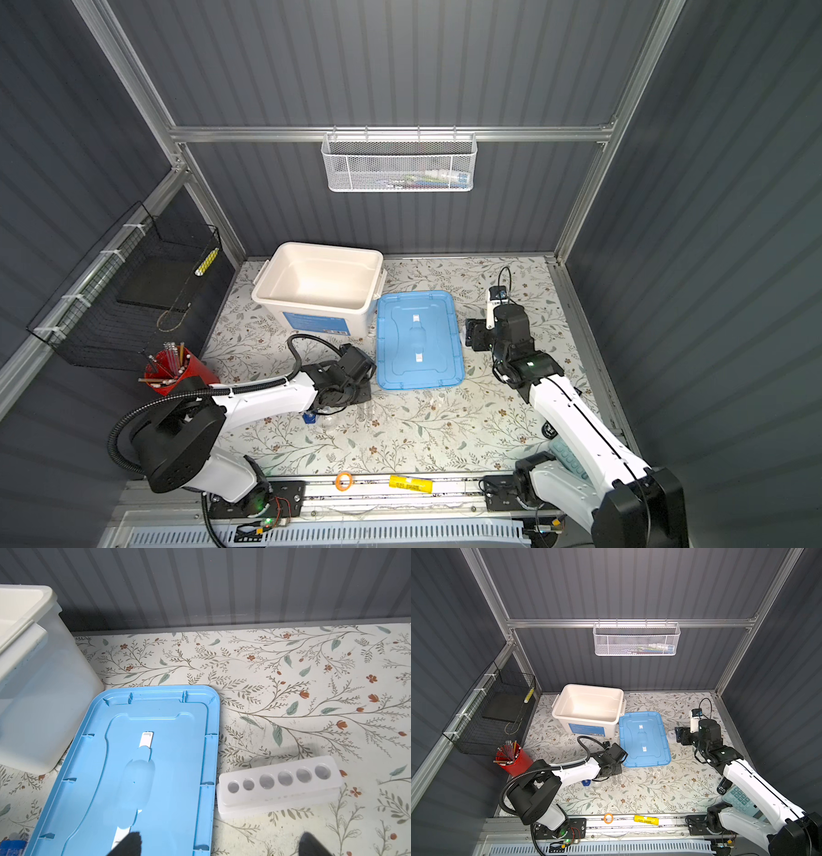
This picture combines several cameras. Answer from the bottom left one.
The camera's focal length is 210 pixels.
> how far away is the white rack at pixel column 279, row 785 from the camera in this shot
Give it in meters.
Roughly 0.238 meters from the viewpoint.
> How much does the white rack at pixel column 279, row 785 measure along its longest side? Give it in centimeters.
around 14.5 centimeters
